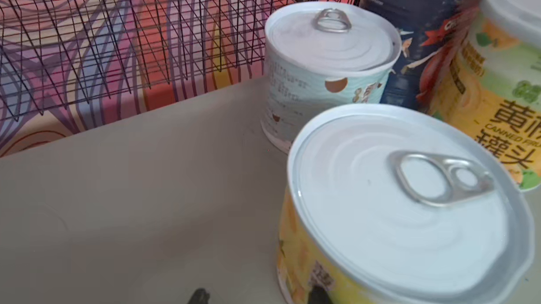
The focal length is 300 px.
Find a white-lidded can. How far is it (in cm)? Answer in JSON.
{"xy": [333, 46], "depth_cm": 16.0}
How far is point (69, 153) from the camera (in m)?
0.182
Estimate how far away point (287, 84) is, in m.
0.158
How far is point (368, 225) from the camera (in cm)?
8.3
